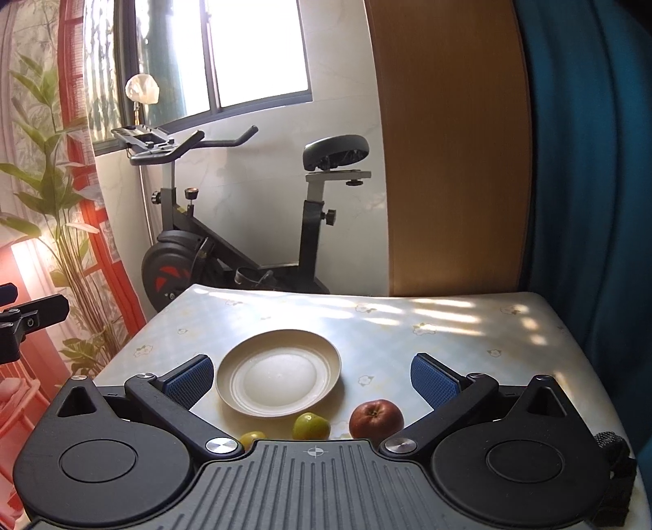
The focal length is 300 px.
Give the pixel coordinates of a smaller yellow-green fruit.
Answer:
(252, 438)

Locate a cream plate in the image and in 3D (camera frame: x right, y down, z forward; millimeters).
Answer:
(278, 373), at (-54, 142, 476)

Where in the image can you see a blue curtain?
[590, 162]

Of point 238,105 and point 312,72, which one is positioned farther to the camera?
point 238,105

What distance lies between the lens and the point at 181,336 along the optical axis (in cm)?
60.6

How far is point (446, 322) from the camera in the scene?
0.540 meters

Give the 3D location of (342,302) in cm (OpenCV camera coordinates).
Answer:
(6.5, 3.6, 65.5)

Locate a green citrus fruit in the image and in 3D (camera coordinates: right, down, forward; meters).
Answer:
(311, 426), at (0.000, 0.169, 0.338)

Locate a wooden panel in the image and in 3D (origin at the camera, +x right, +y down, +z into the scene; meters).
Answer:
(452, 147), at (0.270, -0.264, 0.495)

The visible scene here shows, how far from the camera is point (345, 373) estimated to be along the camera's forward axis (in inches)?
18.34

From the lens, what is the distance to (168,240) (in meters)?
1.130

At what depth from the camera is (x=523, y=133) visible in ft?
1.431

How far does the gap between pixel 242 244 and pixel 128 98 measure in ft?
3.397

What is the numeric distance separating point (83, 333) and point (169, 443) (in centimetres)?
97.1

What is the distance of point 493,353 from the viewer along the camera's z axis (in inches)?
17.30

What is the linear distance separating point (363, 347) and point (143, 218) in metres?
1.346

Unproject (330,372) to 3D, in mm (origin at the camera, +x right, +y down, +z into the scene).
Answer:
(29, 134, 456)

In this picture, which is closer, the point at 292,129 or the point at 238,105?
the point at 292,129

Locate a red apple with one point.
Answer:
[375, 418]

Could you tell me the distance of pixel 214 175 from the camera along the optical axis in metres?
1.279

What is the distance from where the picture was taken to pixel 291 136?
3.685ft

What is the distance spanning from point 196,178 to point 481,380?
1.458 meters
